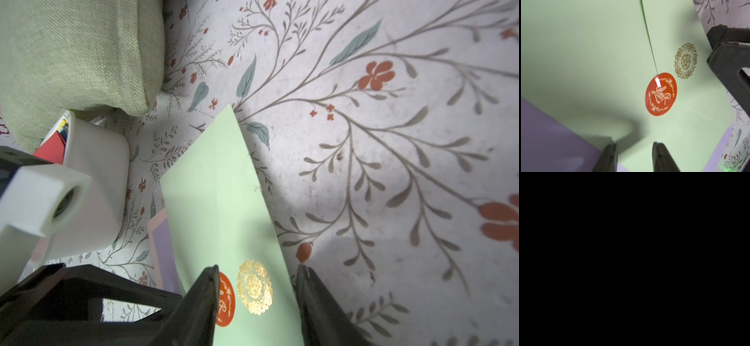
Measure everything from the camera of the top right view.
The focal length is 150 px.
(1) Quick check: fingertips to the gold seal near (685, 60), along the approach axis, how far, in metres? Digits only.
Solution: 0.036
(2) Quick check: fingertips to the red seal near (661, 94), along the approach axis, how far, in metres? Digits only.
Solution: 0.019
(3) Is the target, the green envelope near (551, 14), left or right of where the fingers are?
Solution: left
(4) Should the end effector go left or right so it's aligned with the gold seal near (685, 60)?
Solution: right
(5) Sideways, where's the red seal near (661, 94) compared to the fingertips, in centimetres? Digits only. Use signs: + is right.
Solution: 1.4
